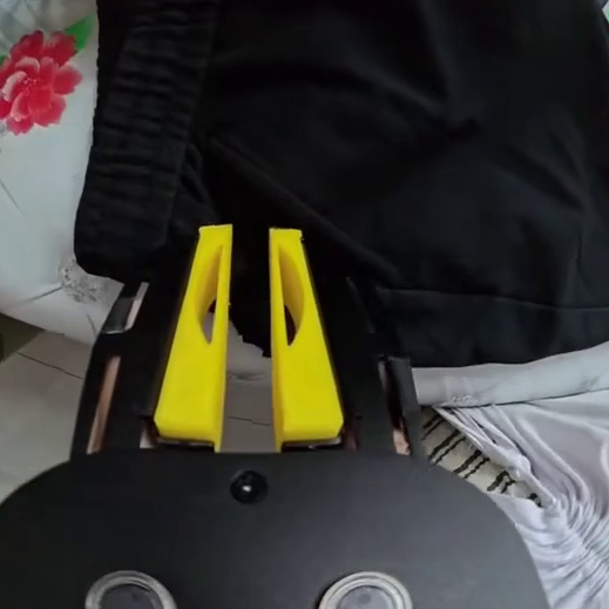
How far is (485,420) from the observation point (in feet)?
0.81

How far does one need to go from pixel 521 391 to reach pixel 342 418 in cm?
24.6

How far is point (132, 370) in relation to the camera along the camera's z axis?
2.78 inches

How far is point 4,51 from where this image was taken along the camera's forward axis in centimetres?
11.9

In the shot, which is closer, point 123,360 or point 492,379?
point 123,360

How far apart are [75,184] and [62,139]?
0.106 feet

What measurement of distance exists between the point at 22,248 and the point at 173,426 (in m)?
0.19

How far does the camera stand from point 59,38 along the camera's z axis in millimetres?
128

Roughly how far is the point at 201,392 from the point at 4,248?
202mm

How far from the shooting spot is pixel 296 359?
80 mm

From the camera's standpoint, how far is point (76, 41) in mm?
132

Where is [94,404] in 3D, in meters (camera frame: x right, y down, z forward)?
(-0.045, 0.025, 0.064)

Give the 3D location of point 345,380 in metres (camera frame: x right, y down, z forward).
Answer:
(0.010, 0.018, 0.078)

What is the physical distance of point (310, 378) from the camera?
0.08 meters

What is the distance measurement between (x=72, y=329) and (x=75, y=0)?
0.23m

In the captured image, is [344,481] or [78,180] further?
[78,180]

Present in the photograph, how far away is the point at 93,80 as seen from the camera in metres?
0.14

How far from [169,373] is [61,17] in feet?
0.81

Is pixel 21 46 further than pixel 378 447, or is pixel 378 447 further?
pixel 21 46

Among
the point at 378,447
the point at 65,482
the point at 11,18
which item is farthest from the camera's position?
the point at 11,18

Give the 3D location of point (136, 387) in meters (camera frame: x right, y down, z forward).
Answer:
(-0.037, 0.020, 0.068)

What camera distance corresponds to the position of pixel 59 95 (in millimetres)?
140

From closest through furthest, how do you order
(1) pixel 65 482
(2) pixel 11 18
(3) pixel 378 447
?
(1) pixel 65 482 < (3) pixel 378 447 < (2) pixel 11 18
